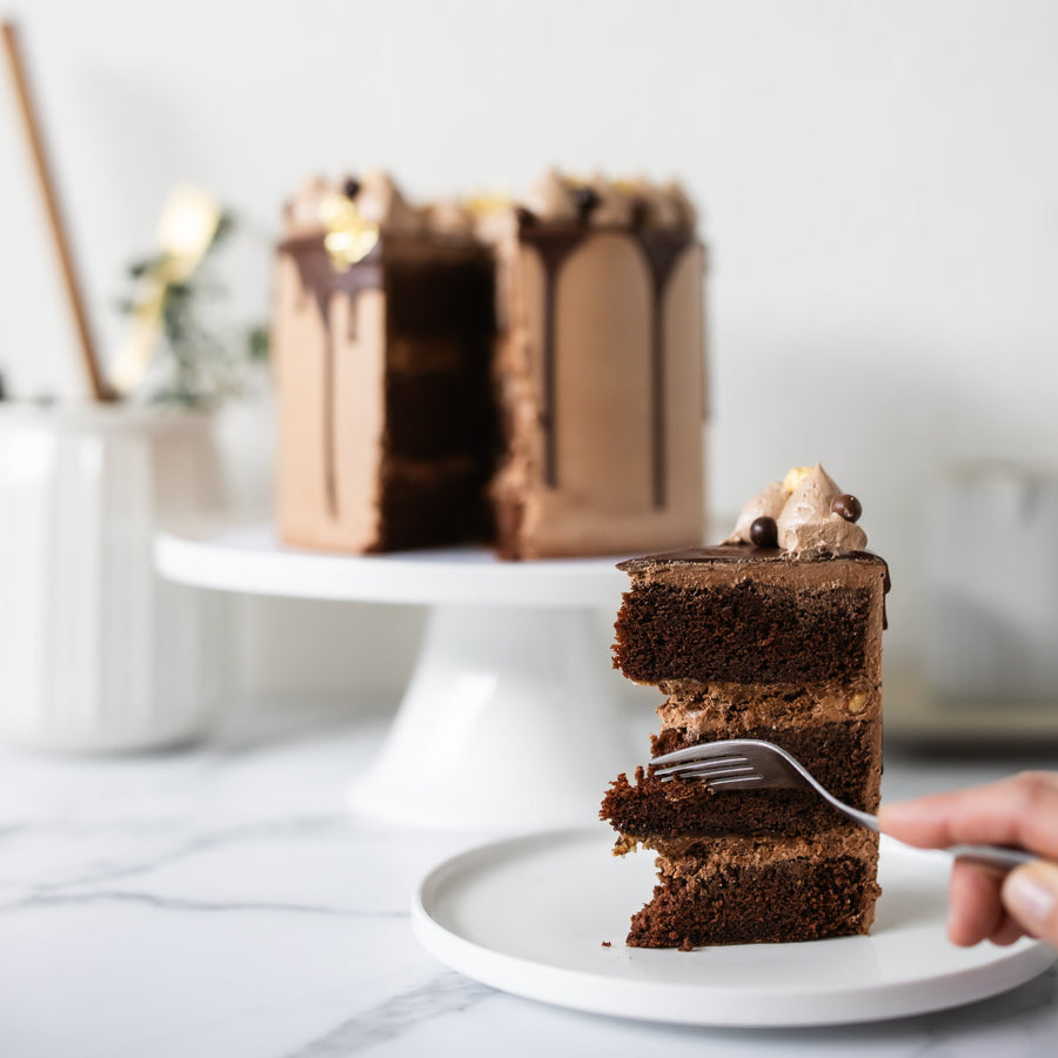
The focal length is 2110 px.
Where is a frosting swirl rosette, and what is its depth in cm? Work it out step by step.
Position in the image: (802, 516)
Edge pixels: (738, 516), (858, 516)
Size in pixels = 858 - 738 = 120 px
Actual size ≈ 3.6 cm
Depth = focal length · actual size / size in pixels = 2110 · 3.6 / 120 = 63.3 cm
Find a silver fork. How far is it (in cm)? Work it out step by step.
Position in the image: (791, 774)
Edge pixels: (654, 759), (1035, 858)
Size in pixels = √((1035 - 654)² + (858 - 759)²) = 394 px
Actual size ≈ 11.6 cm
Depth = focal length · actual size / size in pixels = 2110 · 11.6 / 394 = 62.1 cm
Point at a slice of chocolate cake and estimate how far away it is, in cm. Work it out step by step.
Position in the image: (774, 688)
Edge pixels: (742, 942), (791, 473)
Size in pixels = √((791 - 742)² + (942 - 473)²) = 472 px
Actual size ≈ 14.1 cm
Depth = focal length · actual size / size in pixels = 2110 · 14.1 / 472 = 63.0 cm
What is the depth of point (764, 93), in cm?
91.4
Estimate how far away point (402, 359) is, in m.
0.81
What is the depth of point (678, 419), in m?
0.80
